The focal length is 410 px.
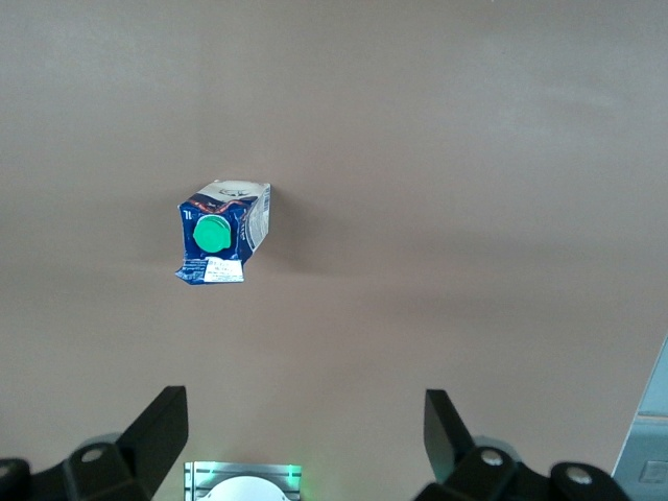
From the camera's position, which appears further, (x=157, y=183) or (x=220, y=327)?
(x=220, y=327)

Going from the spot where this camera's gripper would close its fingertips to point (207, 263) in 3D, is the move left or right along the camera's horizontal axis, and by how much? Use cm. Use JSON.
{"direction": "left", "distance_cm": 10.9}

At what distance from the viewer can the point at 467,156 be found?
55.3 cm

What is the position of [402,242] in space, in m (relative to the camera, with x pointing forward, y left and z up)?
(0.583, -0.095, 0.014)

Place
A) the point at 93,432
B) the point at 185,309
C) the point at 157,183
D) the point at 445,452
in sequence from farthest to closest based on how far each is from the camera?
the point at 93,432 > the point at 185,309 > the point at 157,183 > the point at 445,452

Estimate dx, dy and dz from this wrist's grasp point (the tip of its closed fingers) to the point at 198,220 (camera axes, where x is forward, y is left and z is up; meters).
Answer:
(0.199, 0.113, 0.088)

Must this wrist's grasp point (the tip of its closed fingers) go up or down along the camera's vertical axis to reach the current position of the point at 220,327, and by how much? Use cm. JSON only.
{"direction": "down", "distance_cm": 5.2}

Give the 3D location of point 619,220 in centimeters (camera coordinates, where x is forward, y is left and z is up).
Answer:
(59.4, -42.0, 4.7)

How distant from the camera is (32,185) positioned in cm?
52.7

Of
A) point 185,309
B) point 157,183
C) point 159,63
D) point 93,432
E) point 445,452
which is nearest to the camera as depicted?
point 445,452

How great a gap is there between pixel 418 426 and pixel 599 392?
12.43 inches

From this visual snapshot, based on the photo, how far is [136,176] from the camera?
1.748 feet

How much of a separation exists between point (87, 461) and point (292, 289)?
0.490 m

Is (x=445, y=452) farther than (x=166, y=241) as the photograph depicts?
No

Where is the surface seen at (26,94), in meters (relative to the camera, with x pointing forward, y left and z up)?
(0.496, 0.384, 0.196)

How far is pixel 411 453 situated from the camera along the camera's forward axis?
693mm

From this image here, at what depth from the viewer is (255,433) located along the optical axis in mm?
661

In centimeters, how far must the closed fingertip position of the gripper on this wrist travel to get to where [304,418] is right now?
53.9

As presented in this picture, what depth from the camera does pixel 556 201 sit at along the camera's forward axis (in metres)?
0.580

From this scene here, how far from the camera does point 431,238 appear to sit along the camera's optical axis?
583 millimetres

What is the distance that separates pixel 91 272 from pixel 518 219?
2.018ft

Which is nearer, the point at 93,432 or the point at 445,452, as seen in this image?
the point at 445,452

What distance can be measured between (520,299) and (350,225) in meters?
0.290

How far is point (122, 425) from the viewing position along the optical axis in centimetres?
64.1

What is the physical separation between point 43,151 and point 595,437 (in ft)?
3.196

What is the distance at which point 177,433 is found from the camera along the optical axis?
0.467 ft

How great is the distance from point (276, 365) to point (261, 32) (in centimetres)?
46.6
